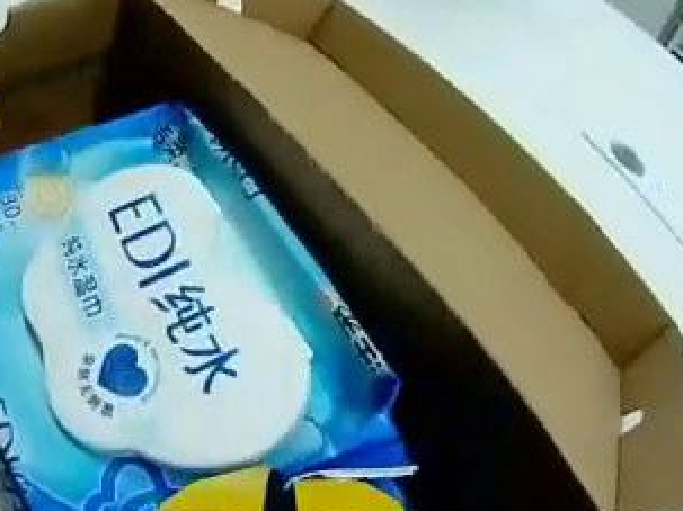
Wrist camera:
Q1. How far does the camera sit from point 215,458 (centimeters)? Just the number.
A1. 11.3

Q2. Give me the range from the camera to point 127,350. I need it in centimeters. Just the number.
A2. 12.5

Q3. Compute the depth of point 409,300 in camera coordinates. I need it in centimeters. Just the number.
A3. 12.7

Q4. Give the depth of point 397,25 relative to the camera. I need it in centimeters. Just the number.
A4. 40.2

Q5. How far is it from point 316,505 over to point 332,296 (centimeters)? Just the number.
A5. 6.4

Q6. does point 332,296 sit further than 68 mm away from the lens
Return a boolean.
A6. True

